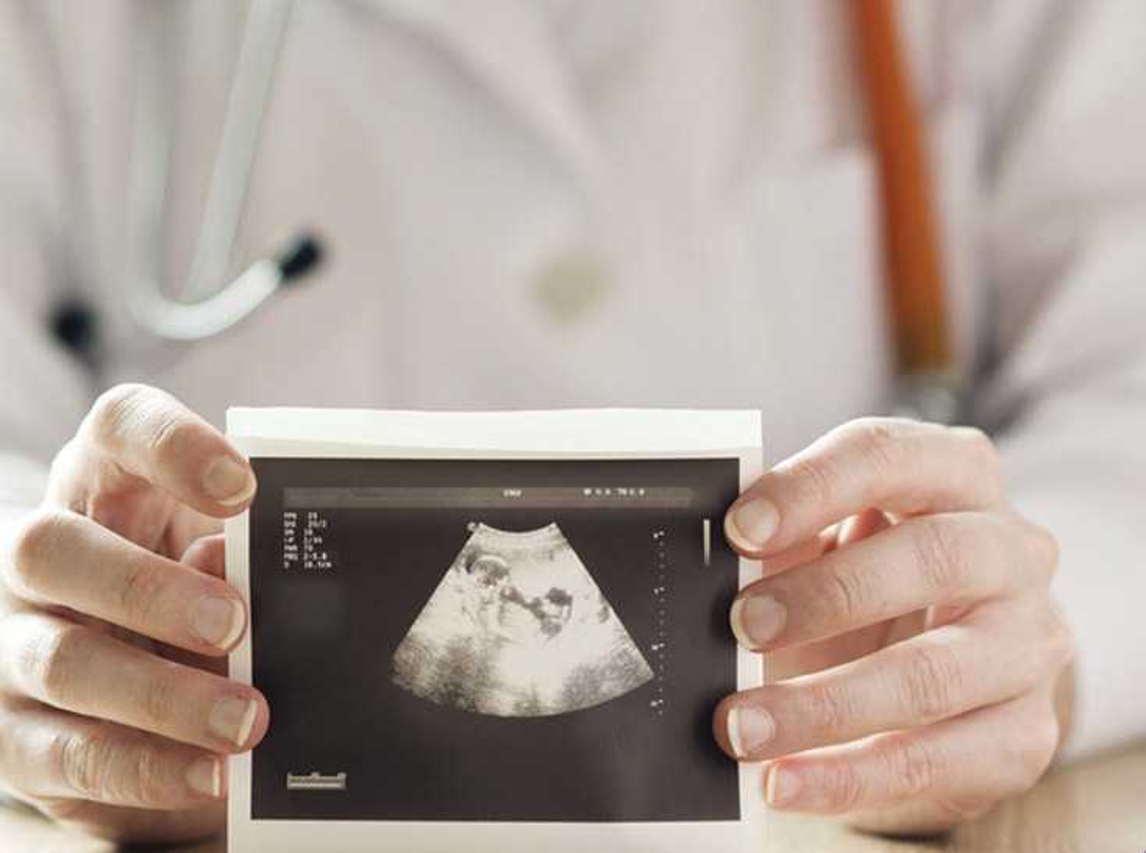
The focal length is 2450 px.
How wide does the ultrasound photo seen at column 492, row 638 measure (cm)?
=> About 9.8 cm.
